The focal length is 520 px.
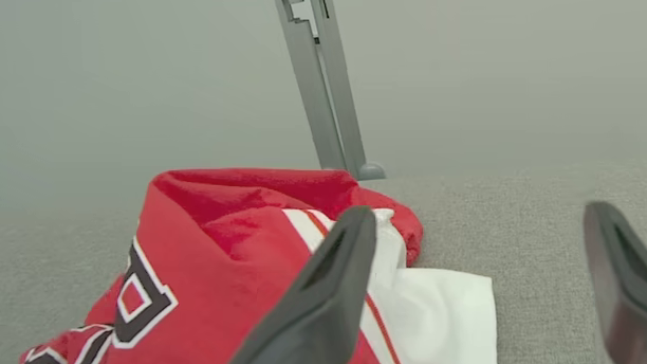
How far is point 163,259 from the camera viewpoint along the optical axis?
237 mm

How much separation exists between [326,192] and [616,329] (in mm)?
278

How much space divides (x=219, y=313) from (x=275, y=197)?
9.7cm

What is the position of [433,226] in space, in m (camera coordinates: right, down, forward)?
(0.079, 0.033, 0.374)

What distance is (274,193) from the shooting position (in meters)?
0.305

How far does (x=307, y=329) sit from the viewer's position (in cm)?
8.3

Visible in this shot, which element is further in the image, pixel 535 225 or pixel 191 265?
pixel 535 225

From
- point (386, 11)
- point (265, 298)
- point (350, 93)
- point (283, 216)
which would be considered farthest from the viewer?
point (350, 93)

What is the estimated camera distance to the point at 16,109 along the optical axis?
36.27 inches

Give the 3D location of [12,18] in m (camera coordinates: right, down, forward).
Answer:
(-0.429, -0.232, 0.853)

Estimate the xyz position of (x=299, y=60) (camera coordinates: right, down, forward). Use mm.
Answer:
(-31, -173, 778)

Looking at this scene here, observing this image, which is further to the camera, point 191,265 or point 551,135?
point 551,135

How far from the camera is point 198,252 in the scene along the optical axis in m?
0.236

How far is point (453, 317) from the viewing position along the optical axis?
0.847 ft

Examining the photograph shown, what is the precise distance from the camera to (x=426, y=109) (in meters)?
0.760

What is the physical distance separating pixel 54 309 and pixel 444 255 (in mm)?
260

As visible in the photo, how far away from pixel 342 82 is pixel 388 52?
83 mm

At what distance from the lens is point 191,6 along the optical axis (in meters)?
0.781

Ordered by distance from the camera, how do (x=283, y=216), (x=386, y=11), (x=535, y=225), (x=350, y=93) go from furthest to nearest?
(x=350, y=93), (x=386, y=11), (x=535, y=225), (x=283, y=216)

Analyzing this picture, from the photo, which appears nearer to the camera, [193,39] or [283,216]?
[283,216]

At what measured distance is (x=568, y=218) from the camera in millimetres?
343

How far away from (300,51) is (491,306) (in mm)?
575

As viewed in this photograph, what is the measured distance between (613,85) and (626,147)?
103 millimetres
